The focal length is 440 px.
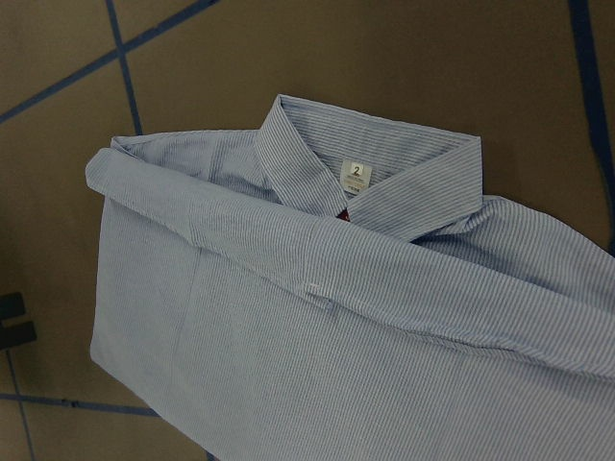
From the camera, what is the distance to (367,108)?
334 millimetres

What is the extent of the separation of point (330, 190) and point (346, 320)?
103mm

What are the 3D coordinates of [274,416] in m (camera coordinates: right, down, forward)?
(-0.030, 0.165, 0.392)

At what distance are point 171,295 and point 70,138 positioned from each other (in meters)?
0.23

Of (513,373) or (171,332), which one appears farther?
(171,332)

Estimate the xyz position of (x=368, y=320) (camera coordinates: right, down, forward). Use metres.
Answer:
(0.046, 0.071, 0.344)

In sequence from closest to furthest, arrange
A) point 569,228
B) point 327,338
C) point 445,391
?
1. point 569,228
2. point 445,391
3. point 327,338

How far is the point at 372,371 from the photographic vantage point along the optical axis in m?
0.34

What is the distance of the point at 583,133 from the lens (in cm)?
26.9

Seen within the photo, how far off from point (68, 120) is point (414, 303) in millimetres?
439

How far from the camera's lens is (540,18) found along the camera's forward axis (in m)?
0.27

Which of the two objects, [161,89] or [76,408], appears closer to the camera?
[161,89]

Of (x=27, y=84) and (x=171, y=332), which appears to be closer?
(x=171, y=332)

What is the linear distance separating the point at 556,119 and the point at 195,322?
0.35m

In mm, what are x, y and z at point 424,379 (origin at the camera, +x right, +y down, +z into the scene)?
(84, 109, 321)

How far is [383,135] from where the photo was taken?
1.062ft

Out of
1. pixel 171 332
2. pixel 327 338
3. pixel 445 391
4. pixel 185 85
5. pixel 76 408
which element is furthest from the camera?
pixel 76 408

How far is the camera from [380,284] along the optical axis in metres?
0.32

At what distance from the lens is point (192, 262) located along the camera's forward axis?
1.406 feet

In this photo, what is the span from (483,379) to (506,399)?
0.060ft

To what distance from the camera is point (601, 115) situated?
0.26 metres

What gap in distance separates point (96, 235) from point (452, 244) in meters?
0.40

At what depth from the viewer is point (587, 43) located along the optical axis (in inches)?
10.29
